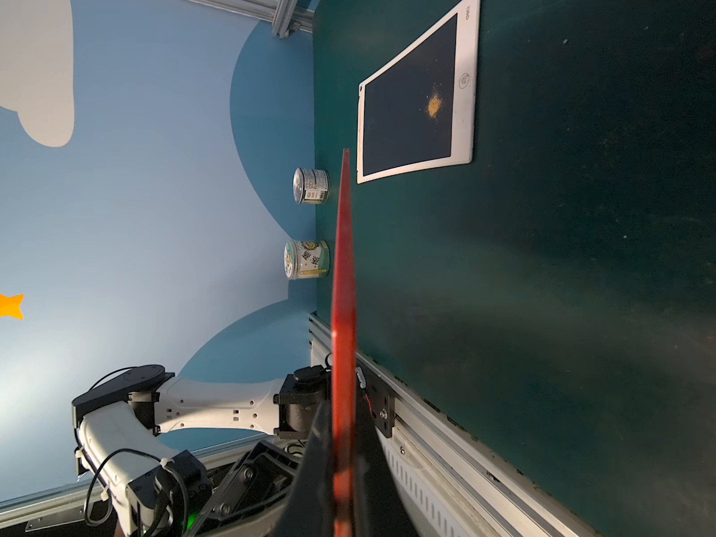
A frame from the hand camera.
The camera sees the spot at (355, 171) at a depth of 53.6 cm.
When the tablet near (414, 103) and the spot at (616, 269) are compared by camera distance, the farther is the tablet near (414, 103).
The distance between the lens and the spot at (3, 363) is 55.4 cm.
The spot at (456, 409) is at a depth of 34.7 cm.
